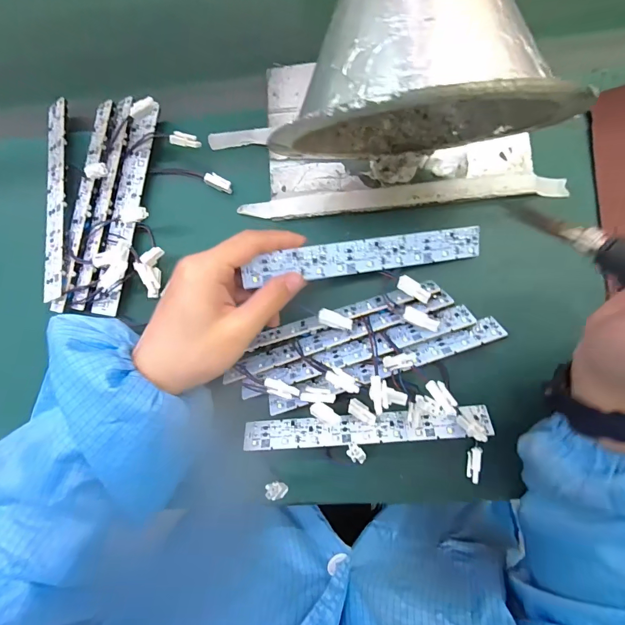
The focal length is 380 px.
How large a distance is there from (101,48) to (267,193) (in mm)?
258

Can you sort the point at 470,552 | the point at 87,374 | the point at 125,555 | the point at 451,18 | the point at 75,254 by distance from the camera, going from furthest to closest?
the point at 470,552, the point at 75,254, the point at 125,555, the point at 87,374, the point at 451,18

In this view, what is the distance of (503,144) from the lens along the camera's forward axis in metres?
0.320

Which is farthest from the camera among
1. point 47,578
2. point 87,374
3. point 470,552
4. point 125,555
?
point 470,552

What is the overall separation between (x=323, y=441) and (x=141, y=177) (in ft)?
0.910

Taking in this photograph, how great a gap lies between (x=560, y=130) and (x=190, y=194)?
0.324 meters

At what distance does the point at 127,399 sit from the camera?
22.4 centimetres

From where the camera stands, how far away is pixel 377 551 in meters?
0.345

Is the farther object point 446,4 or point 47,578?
point 47,578

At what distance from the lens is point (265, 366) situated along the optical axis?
30.9 cm

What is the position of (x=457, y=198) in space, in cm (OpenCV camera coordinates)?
(12.1, -9.5, 32.1)

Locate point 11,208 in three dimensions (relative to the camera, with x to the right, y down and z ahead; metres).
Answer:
(-0.457, -0.159, 0.583)

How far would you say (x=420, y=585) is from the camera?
319mm

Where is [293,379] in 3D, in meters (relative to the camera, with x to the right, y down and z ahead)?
(-0.015, 0.053, 0.303)

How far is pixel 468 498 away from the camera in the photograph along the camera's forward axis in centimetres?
29.9

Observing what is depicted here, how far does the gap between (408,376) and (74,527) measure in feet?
0.854

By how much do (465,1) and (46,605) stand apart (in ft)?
1.390

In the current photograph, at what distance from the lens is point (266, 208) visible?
1.105ft

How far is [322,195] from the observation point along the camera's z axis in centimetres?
33.3

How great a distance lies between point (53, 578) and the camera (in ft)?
0.847

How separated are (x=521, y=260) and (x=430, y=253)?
7.9 centimetres

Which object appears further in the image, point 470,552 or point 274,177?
point 470,552

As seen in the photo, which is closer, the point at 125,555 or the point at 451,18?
the point at 451,18
